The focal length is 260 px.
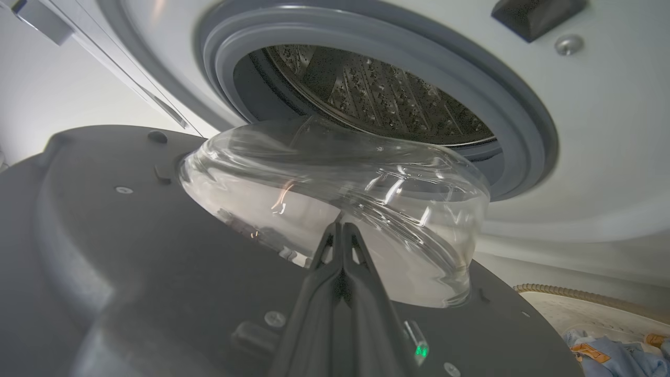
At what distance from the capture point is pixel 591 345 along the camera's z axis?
12.14 inches

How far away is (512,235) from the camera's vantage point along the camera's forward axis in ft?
1.049

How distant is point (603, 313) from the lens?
30.3 cm

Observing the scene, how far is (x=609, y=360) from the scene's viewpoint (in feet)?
0.887

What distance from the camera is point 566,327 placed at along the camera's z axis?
1.215ft

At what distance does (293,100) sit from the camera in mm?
363
